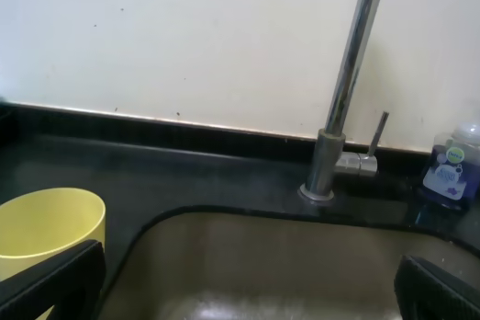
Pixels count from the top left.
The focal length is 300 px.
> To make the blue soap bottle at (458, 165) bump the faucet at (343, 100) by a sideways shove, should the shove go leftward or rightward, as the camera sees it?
leftward
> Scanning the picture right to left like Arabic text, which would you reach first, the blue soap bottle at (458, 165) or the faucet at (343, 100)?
the blue soap bottle
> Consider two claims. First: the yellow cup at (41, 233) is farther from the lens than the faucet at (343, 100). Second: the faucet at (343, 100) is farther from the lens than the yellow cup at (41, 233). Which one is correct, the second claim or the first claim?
the second claim
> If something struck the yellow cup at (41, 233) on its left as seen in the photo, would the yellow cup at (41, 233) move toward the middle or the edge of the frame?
the middle
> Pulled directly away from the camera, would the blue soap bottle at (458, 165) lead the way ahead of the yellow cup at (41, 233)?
yes
